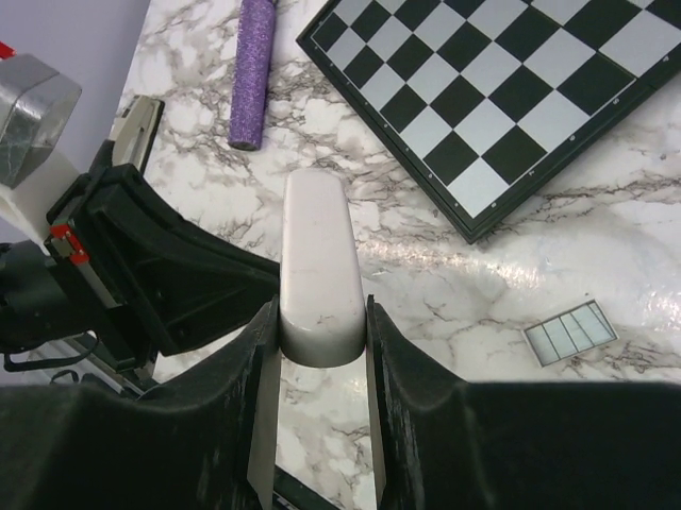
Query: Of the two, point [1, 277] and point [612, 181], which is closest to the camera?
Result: The nearer one is point [1, 277].
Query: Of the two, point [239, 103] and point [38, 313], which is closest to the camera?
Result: The nearer one is point [38, 313].
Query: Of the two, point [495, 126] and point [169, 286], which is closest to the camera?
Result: The nearer one is point [169, 286].
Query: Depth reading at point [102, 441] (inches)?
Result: It's about 1.7in away.
